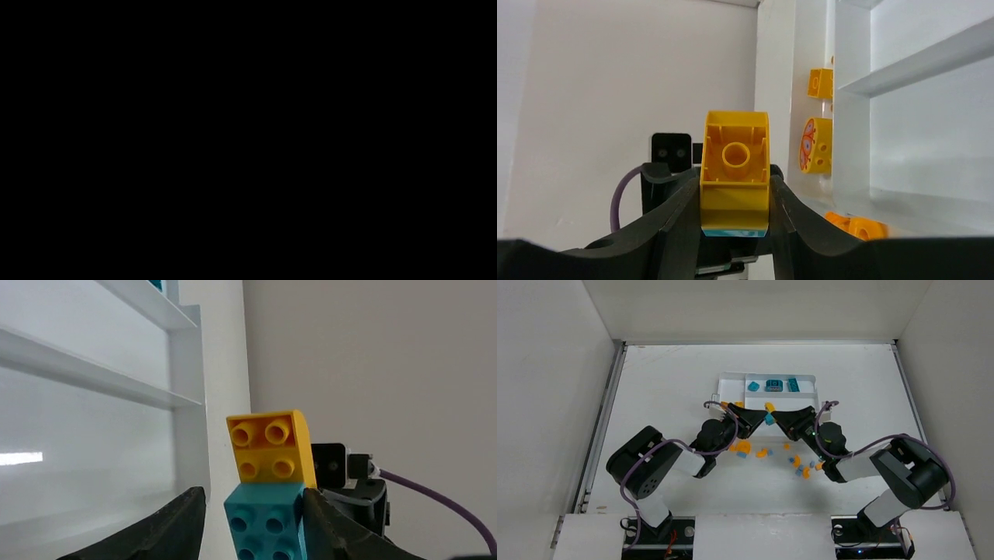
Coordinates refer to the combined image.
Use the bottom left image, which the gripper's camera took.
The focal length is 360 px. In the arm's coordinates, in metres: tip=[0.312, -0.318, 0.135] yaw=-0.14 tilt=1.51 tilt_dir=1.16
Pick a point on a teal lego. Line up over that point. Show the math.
Teal lego: pixel (266, 525)
Spot straight below the gripper: (4, 512)
Offset right in the picture: about 0.005 m
Offset up in the picture: about -0.011 m
Picture right, in the arm's axes = (cos(yaw), sin(yaw)) = (cos(-0.14), sin(-0.14)) = (0.990, -0.140)
Picture up, in the arm's axes = (-sin(yaw), cos(yaw)) = (0.140, 0.990)
Move = offset right * picture right + offset up * picture up = 0.005 * (0.990, -0.140) + (-0.011) * (0.140, 0.990) = (0.003, -0.012) m
Goal = tip + move = (0.312, -0.318) + (0.003, -0.012) = (0.315, -0.330) m
Length of the move = sqrt(0.003^2 + (-0.012)^2) = 0.012 m
Already lined up (within 0.02 m)? 0.012 < 0.02, so yes
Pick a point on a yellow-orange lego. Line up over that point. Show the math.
Yellow-orange lego: pixel (270, 447)
Spot straight below the gripper: (4, 512)
Offset right in the picture: about 0.001 m
Offset up in the picture: about 0.022 m
Picture right, in the arm's axes = (cos(yaw), sin(yaw)) = (cos(-0.14), sin(-0.14)) = (0.990, -0.140)
Picture up, in the arm's axes = (-sin(yaw), cos(yaw)) = (0.140, 0.990)
Move = offset right * picture right + offset up * picture up = 0.001 * (0.990, -0.140) + 0.022 * (0.140, 0.990) = (0.004, 0.022) m
Goal = tip + move = (0.312, -0.318) + (0.004, 0.022) = (0.316, -0.296) m
Length of the move = sqrt(0.004^2 + 0.022^2) = 0.022 m
Already lined up (within 0.02 m)? 0.022 >= 0.02, so no
